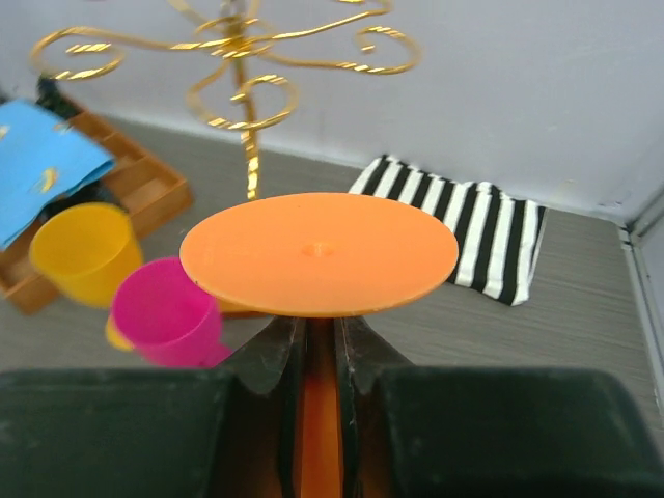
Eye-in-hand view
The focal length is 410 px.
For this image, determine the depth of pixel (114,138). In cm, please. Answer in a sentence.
The depth of pixel (114,138) is 64.1 centimeters.
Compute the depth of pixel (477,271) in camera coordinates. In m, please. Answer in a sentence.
Looking through the camera, pixel (477,271) is about 0.547 meters away.
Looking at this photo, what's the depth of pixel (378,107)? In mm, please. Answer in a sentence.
Pixel (378,107) appears at a camera distance of 624 millimeters.
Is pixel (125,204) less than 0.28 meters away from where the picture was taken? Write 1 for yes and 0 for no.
0
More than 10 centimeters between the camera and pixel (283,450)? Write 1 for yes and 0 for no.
0
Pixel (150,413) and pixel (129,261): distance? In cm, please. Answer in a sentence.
Taking depth into account, pixel (150,413) and pixel (129,261) are 38.5 centimeters apart.
